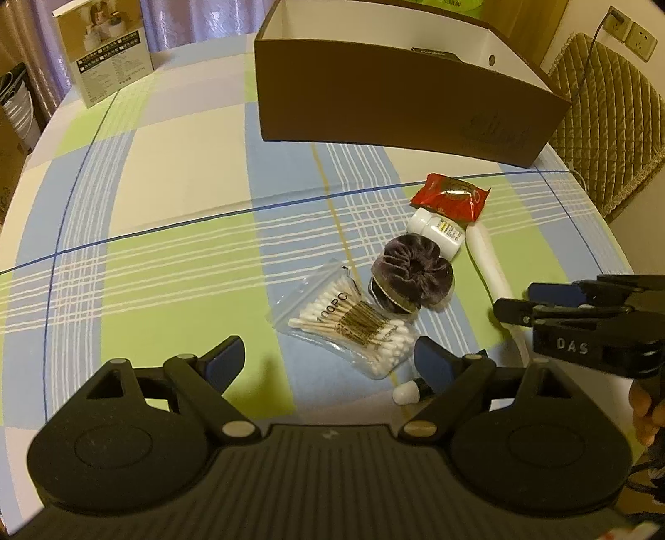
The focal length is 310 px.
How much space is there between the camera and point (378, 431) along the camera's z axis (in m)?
0.06

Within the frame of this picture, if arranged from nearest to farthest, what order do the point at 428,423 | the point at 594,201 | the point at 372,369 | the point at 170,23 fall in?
the point at 428,423 → the point at 372,369 → the point at 594,201 → the point at 170,23

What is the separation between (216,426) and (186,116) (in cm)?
39.2

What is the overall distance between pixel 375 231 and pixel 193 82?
1.195 ft

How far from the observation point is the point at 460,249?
0.27 meters

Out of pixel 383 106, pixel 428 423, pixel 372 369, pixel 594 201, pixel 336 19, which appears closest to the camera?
pixel 428 423

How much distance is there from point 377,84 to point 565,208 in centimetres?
29.1

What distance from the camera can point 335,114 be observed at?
28.9 centimetres

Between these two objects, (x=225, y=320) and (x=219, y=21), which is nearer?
(x=225, y=320)

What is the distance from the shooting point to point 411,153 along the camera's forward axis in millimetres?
330

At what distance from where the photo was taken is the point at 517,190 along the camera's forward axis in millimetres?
324

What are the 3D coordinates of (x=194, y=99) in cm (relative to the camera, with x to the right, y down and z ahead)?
(-19.0, -23.3, 35.3)

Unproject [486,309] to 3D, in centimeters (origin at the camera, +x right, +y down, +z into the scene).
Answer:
(13.4, 3.6, 24.5)

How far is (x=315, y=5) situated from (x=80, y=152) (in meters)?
0.40

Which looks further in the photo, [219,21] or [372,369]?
[219,21]

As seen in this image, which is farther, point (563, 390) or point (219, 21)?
point (219, 21)

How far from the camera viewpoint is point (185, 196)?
27.4 cm

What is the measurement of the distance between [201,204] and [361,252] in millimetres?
155

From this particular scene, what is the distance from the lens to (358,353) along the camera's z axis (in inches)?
8.17

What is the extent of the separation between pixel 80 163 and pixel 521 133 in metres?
0.55

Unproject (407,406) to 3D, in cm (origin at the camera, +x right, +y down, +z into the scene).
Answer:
(5.4, 9.9, 20.2)

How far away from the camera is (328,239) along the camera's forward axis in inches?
10.32

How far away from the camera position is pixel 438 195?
0.28 m
